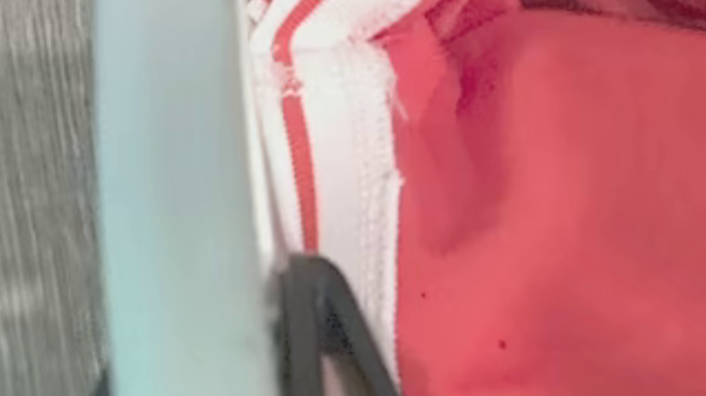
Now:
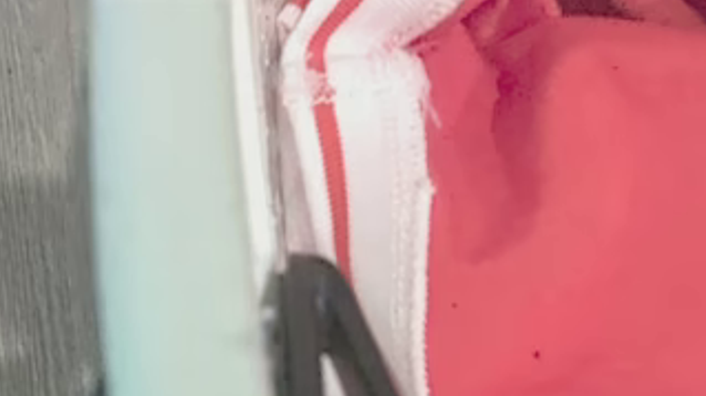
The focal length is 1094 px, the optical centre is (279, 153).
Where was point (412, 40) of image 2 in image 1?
moved
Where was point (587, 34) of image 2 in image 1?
moved
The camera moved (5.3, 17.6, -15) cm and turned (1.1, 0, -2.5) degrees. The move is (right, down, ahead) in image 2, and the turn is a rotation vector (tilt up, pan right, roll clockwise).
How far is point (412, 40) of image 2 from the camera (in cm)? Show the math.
In image 1: it moved, so can't triangulate
Depth ~ 18.3 cm
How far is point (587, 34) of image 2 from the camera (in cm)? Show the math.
In image 1: it moved, so can't triangulate
Depth ~ 17.7 cm
